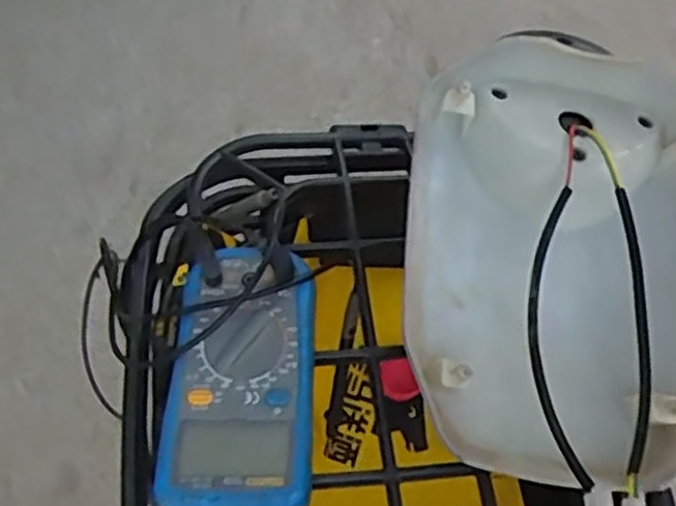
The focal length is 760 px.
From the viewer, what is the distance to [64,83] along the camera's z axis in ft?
3.771

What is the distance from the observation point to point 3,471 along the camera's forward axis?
0.976 metres

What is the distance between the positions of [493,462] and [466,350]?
0.203 feet

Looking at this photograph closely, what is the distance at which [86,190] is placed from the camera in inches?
42.44

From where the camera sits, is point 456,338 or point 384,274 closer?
point 456,338

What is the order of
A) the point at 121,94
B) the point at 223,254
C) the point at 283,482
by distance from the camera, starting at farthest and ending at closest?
the point at 121,94, the point at 223,254, the point at 283,482

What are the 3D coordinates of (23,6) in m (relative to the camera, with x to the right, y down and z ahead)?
(-0.482, -0.378, 1.170)

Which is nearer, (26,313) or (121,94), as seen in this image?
(26,313)

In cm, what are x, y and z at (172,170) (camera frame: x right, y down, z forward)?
(-23.7, -11.9, 109.5)

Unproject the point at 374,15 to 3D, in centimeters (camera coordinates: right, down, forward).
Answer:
(6.0, -38.9, 123.2)

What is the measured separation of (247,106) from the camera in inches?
44.25

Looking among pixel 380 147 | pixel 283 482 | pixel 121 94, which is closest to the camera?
pixel 283 482

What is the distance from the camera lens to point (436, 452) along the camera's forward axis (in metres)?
0.543

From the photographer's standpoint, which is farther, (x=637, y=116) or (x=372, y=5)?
(x=372, y=5)

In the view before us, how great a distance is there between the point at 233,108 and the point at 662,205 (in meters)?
0.784

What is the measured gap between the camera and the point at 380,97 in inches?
44.83

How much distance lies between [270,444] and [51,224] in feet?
2.628

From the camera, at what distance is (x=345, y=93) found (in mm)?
1147

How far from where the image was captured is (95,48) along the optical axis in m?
1.186

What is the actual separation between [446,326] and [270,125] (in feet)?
2.455

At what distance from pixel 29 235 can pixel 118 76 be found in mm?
288

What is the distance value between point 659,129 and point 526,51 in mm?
91

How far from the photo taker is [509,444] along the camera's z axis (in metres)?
0.389
